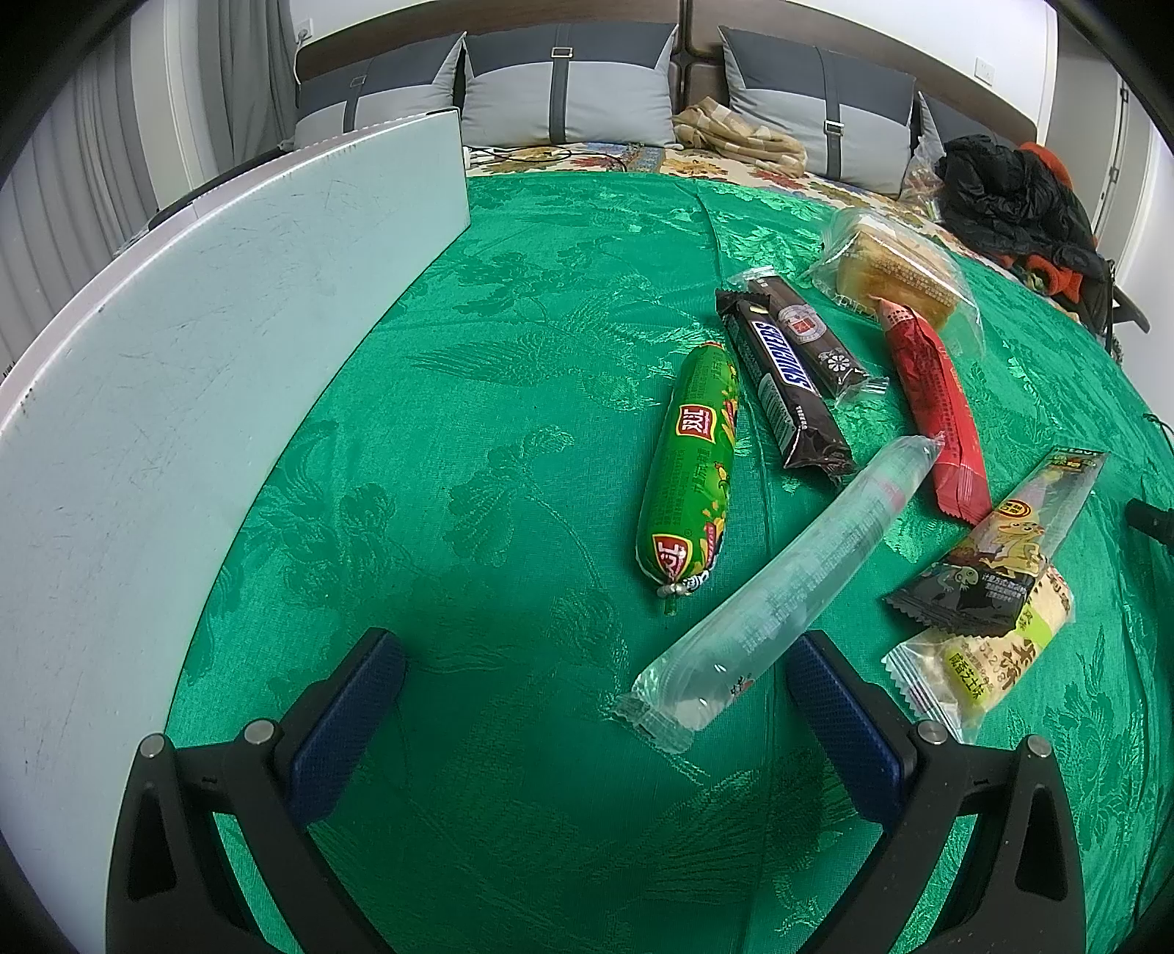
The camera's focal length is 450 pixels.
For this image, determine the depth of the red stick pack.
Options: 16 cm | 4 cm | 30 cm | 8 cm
16 cm
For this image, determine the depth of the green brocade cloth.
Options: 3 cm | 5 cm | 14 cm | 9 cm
14 cm
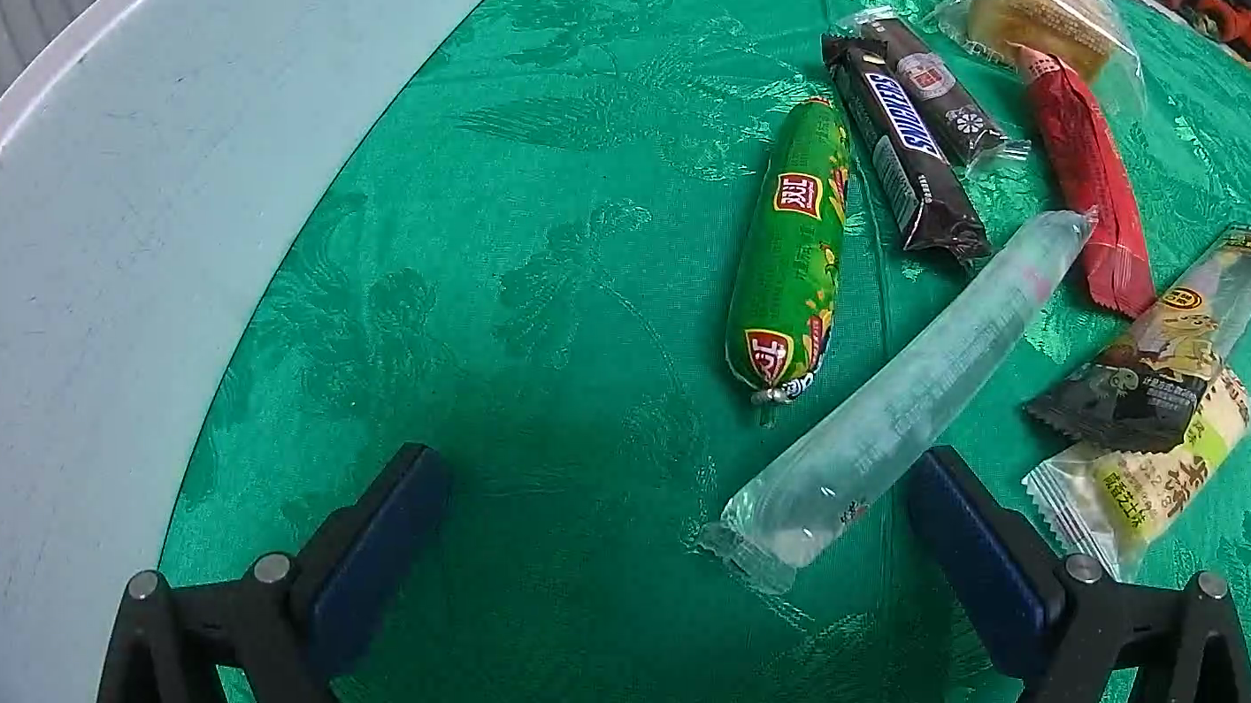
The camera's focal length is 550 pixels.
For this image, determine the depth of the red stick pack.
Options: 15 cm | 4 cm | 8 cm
15 cm
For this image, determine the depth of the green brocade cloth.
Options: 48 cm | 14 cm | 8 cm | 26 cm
14 cm
